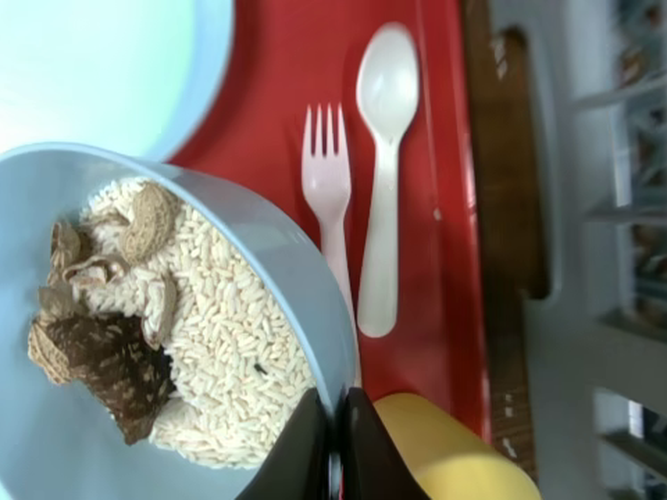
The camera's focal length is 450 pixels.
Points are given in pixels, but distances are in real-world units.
What's the spatial distance between pixel <602, 407> and pixel <192, 464>?
Answer: 19.6 centimetres
Depth estimate for pixel <223, 359>, please.
Answer: 13.7 centimetres
Depth ordering question: pixel <412, 311> in front of pixel <146, 118> relative to the camera?
Answer: Nope
How much deeper does pixel <441, 295> sit in the image than pixel <192, 464>?
Answer: 10.5 centimetres
Along the viewing direction, how far away is pixel <195, 100>?
Answer: 20.4 centimetres
